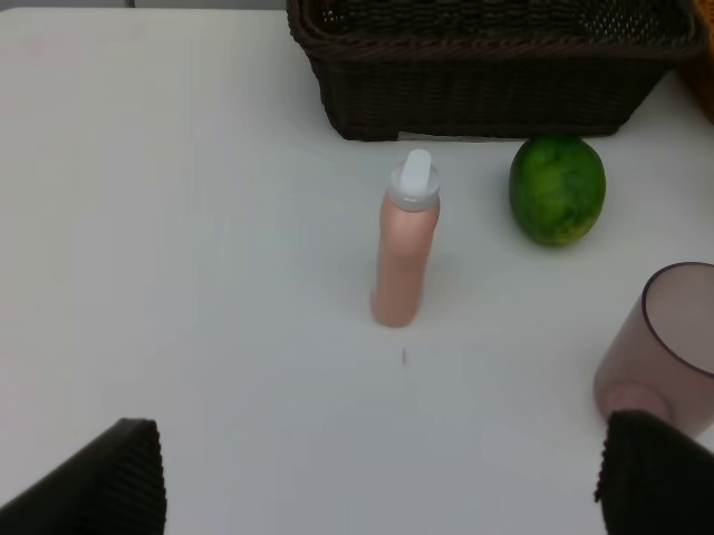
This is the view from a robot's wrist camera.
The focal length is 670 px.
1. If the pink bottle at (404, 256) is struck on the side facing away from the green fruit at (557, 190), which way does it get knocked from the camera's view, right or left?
Right
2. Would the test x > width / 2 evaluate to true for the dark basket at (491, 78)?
Yes
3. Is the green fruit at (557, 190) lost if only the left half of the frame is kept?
Yes
